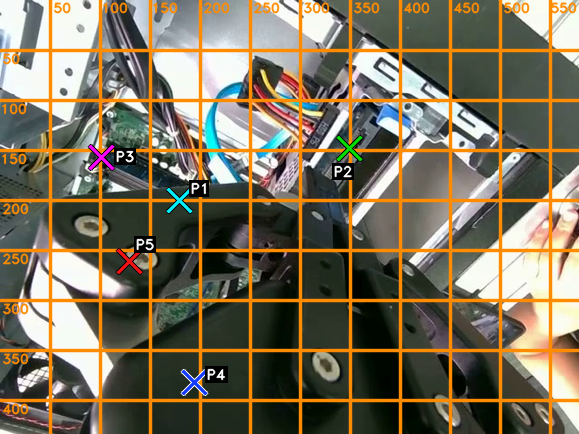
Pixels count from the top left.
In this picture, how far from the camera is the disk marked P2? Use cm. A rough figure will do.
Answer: 19 centimetres
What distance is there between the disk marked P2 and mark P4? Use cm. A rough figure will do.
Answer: 15 centimetres
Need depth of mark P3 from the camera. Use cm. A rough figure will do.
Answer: 31 centimetres
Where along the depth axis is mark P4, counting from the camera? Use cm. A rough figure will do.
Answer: 6 centimetres
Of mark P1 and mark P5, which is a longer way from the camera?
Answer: Mark P1
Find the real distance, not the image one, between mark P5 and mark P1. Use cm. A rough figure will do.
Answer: 3 centimetres
